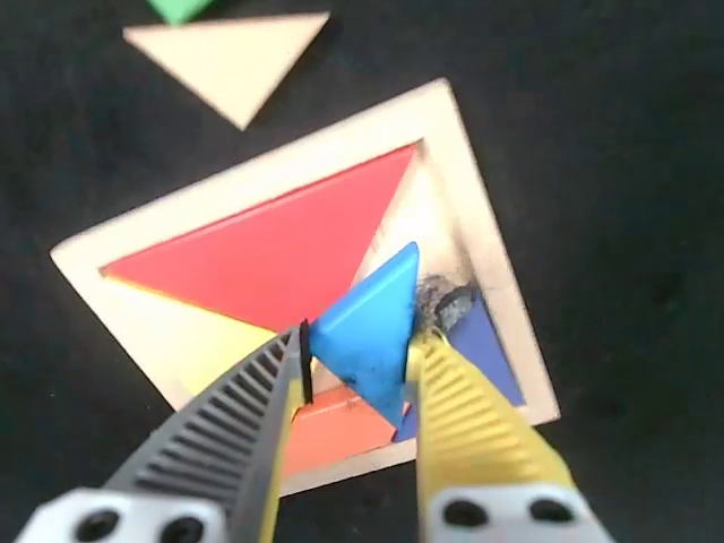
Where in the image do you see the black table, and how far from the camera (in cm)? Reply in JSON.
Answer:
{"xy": [611, 170], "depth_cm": 14.3}

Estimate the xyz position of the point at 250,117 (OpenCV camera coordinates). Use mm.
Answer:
(-26, -38, 132)

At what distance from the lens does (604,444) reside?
0.186 m

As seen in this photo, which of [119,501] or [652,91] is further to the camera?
[652,91]

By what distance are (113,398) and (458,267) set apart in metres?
0.122

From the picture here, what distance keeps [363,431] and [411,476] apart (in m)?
0.033

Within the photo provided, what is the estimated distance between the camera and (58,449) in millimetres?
184

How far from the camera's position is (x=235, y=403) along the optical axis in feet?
0.326

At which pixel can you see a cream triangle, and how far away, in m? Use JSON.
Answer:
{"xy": [232, 55], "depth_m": 0.124}

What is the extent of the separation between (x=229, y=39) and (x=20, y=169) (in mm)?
68

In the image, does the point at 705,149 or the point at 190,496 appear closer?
the point at 190,496

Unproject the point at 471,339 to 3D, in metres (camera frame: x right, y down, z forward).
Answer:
(0.038, 0.024, 0.163)

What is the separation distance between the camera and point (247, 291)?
15.3 cm

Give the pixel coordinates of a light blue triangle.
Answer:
[372, 322]

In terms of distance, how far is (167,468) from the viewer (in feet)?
0.275

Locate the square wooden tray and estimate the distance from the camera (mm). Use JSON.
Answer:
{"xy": [260, 184], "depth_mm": 138}

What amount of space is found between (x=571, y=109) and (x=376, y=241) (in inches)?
2.46

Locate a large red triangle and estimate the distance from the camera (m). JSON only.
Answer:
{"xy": [273, 256], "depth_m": 0.148}

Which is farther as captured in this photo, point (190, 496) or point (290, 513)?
point (290, 513)

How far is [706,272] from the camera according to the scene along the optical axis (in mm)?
157

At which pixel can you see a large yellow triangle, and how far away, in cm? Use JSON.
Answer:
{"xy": [187, 339], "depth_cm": 16.1}

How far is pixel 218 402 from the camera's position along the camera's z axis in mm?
100

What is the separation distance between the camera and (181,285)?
15.1cm
